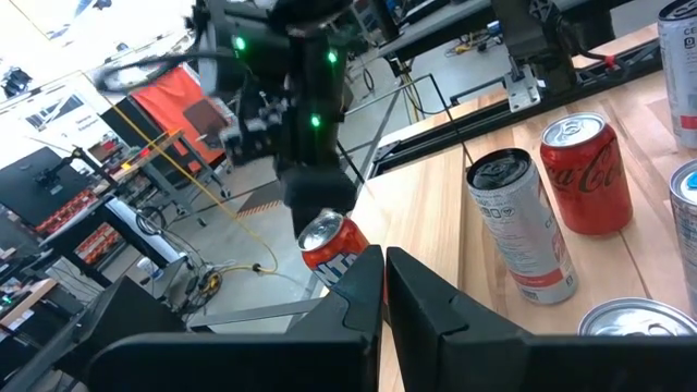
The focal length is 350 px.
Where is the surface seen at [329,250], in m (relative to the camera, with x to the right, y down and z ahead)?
(-0.020, 0.048, 0.326)

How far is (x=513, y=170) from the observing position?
28.9 centimetres

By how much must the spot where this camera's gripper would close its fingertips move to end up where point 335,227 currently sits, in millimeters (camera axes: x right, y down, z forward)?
(-25, 7, 227)

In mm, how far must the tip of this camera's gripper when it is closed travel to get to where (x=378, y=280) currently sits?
31

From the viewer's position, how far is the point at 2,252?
101.33 inches

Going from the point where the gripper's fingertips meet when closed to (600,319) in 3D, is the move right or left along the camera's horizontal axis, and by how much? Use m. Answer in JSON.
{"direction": "right", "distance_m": 0.131}

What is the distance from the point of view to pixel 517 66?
28.81 inches

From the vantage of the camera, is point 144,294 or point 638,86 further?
point 144,294

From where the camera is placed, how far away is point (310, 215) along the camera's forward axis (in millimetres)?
370

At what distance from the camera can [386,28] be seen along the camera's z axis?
106.9 centimetres

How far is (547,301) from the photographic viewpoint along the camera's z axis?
0.34 m

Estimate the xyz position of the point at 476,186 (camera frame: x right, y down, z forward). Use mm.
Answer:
(106, -11, 298)

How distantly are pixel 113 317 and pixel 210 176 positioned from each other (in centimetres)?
294.0

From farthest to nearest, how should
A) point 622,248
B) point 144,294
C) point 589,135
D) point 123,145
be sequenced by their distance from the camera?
point 123,145
point 144,294
point 622,248
point 589,135

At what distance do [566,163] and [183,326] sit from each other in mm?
2815

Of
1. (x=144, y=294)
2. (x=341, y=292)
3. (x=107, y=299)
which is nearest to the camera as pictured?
(x=341, y=292)

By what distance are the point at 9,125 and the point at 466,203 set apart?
5.79 meters

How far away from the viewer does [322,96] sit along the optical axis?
1.050 feet

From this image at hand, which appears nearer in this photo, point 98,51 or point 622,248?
point 622,248

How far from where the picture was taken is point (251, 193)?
4.21m

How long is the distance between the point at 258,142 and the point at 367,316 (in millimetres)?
284

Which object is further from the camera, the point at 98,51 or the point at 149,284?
the point at 98,51

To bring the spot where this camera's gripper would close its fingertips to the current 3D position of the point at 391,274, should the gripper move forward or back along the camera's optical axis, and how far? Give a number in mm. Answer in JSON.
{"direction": "back", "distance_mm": 19}

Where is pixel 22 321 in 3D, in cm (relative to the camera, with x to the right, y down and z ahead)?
(-202.9, 75.5, 215.3)

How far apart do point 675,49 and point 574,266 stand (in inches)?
9.27

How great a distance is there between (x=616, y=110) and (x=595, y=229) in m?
0.26

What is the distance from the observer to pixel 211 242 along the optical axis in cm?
366.2
